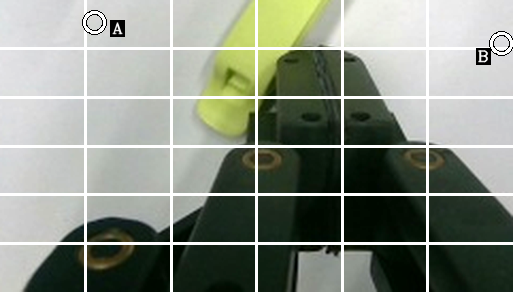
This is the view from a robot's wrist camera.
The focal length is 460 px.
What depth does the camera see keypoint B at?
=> ~11 cm
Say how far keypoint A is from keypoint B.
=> ~10 cm
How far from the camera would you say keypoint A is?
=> ~11 cm
